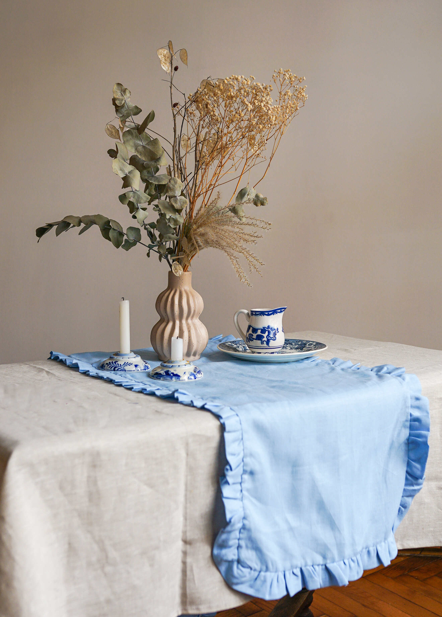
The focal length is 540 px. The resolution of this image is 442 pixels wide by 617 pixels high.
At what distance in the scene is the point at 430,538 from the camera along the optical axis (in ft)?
3.34

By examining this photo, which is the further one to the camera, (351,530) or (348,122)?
(348,122)

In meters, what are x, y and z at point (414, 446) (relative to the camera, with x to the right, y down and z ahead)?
(0.34, 0.24, 0.94)

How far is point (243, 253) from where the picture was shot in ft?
3.68

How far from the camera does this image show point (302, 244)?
8.70 ft

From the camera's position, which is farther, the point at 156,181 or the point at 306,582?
the point at 156,181

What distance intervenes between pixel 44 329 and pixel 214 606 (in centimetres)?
168

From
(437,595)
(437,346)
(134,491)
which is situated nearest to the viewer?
(134,491)

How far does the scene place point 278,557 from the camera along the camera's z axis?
777 millimetres

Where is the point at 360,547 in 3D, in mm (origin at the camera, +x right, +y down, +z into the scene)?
(224, 384, 862)

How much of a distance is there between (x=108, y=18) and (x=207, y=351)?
1662 millimetres

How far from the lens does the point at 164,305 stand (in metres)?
1.18

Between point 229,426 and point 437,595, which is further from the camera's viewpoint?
point 437,595

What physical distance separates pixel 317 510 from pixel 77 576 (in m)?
0.36

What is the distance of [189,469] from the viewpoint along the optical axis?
0.73 m

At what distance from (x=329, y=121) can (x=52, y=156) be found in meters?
1.33

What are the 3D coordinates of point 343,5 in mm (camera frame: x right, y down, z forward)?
(593, -1470, 2605)

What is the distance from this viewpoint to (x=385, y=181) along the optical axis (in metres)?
2.68

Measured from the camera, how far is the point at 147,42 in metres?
2.31

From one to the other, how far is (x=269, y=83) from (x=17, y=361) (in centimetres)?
166

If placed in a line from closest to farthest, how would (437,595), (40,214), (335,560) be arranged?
1. (335,560)
2. (437,595)
3. (40,214)

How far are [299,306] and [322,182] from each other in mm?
621

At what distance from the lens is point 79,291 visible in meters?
2.28
